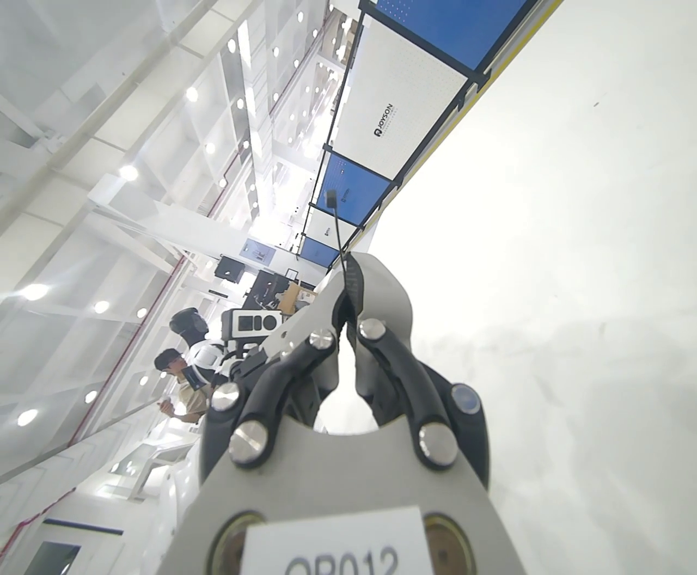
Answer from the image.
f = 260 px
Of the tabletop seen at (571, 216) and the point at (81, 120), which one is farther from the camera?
The point at (81, 120) is further away.
